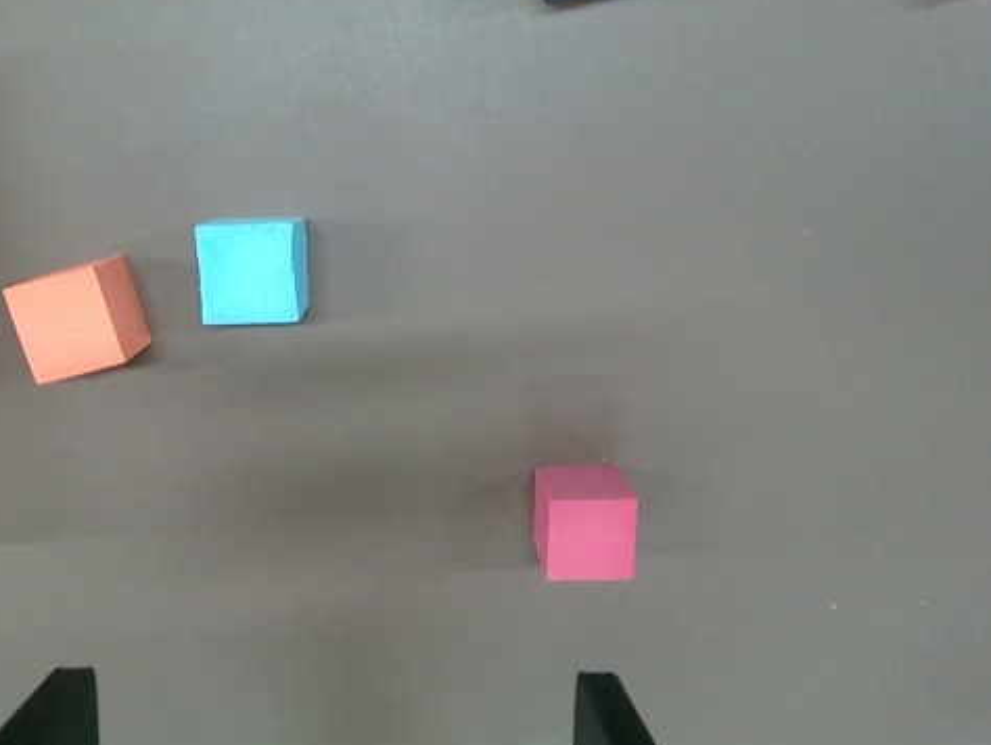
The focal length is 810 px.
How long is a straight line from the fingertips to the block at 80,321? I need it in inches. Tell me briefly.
The Euclidean distance from the gripper fingertips to the block at 80,321 is 15.3 in.
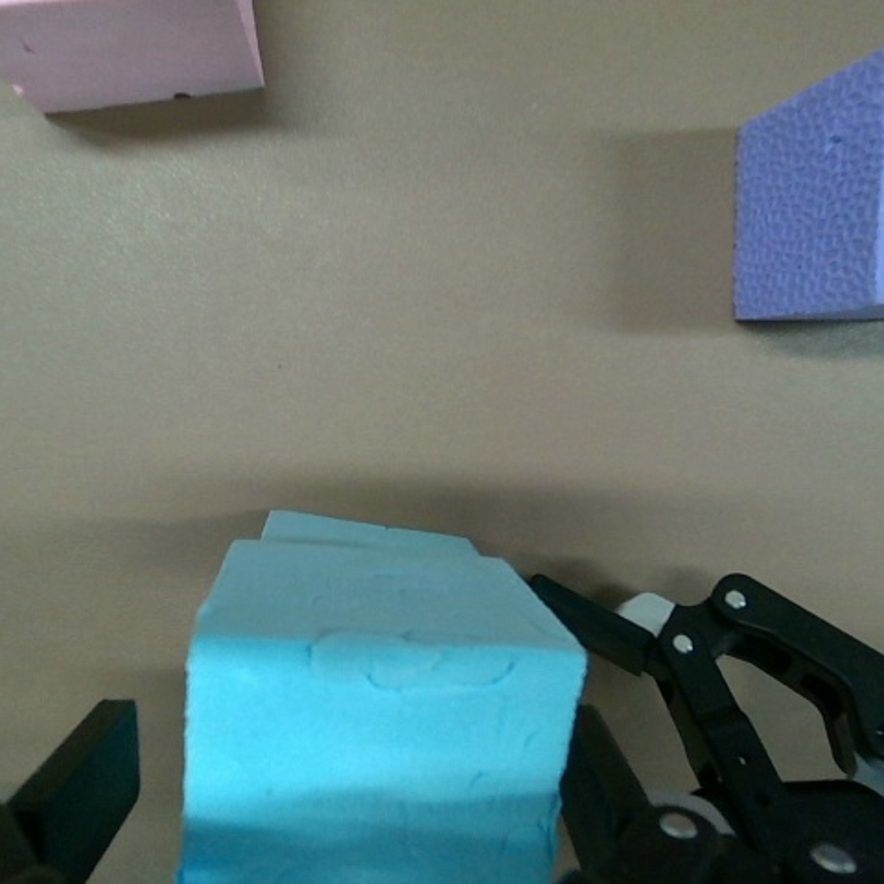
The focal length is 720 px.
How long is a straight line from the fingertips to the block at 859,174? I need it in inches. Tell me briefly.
The Euclidean distance from the gripper fingertips to the block at 859,174 is 7.0 in.
